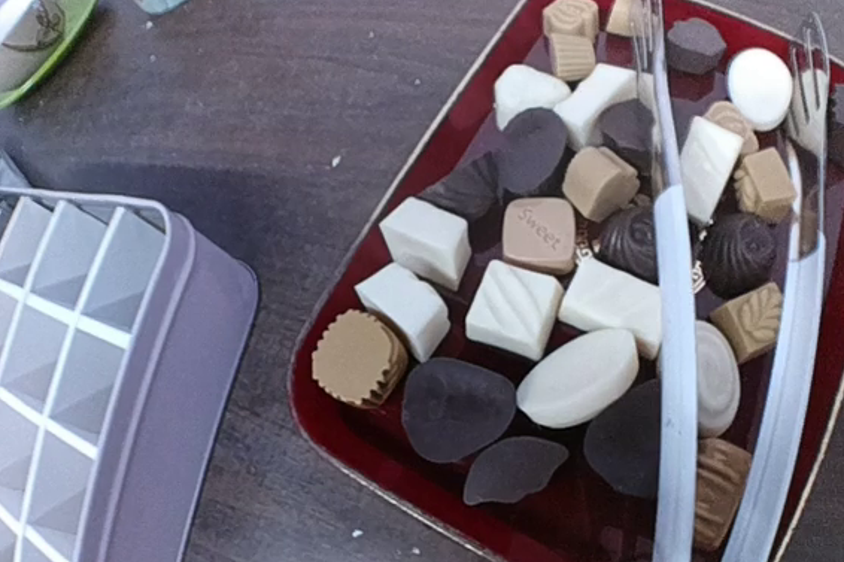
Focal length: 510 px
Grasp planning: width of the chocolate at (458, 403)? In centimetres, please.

Something like 3.3 centimetres.

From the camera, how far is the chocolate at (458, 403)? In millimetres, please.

That's 149 millimetres.

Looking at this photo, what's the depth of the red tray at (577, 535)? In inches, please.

Close to 5.8 inches.

